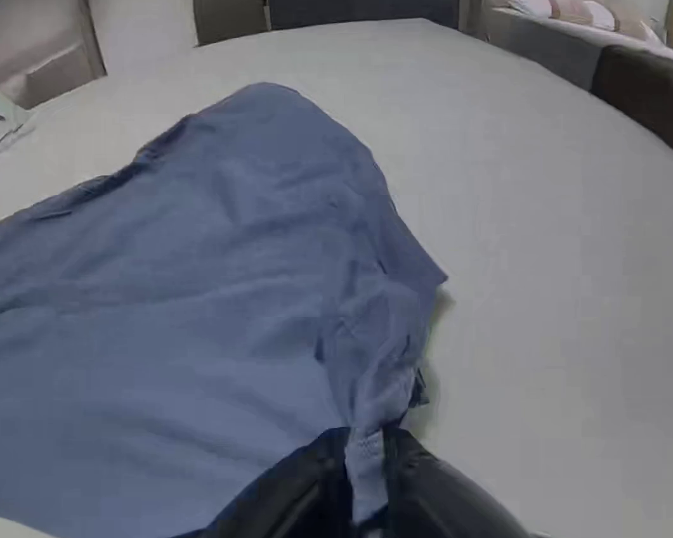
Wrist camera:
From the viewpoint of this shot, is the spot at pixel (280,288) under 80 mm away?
No
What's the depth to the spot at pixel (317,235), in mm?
Approximately 218 mm
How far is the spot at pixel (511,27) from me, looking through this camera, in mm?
Approximately 1844 mm
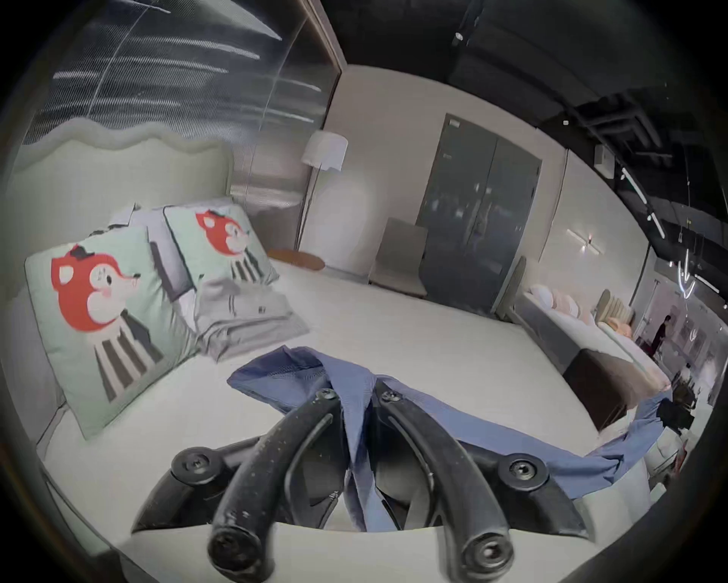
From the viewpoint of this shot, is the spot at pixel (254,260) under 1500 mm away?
Yes
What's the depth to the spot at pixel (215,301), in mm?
Approximately 537 mm
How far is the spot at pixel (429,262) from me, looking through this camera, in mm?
Approximately 2606 mm
